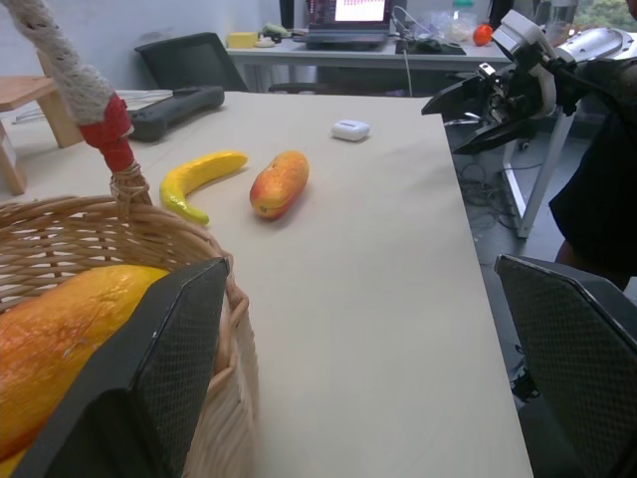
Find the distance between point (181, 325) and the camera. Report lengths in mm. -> approx. 70 millimetres
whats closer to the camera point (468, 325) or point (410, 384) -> point (410, 384)
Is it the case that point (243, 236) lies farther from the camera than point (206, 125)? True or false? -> false
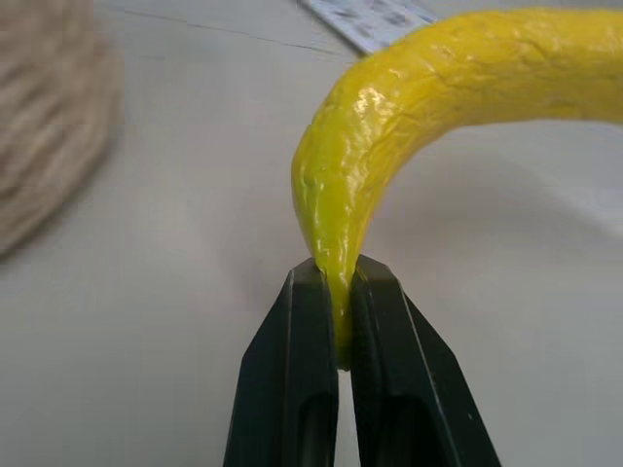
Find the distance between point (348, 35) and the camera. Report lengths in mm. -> approx. 249 millimetres
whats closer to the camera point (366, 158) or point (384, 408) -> point (384, 408)
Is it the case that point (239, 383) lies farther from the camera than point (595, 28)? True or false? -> false
